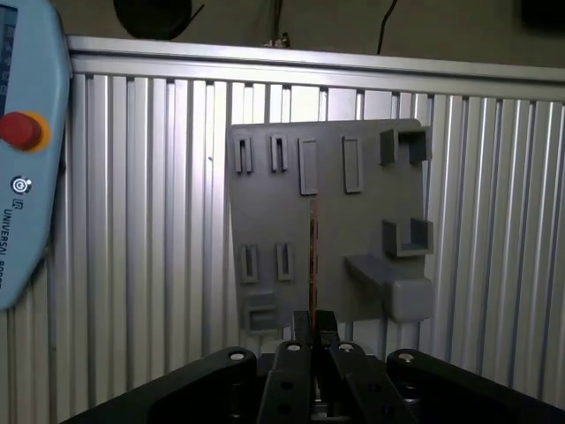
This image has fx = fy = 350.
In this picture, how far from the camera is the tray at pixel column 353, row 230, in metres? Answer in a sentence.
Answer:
The depth of the tray at pixel column 353, row 230 is 0.373m.
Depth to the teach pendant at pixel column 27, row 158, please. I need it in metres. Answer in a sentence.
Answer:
The distance from the camera to the teach pendant at pixel column 27, row 158 is 0.315m.
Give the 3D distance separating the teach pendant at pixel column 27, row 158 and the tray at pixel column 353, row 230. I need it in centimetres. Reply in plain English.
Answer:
Straight-line distance, the teach pendant at pixel column 27, row 158 to the tray at pixel column 353, row 230: 32.1cm.
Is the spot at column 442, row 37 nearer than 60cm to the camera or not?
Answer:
no
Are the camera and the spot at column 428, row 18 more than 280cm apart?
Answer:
no
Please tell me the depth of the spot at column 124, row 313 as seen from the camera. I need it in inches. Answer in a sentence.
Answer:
The spot at column 124, row 313 appears at a camera distance of 14.4in.
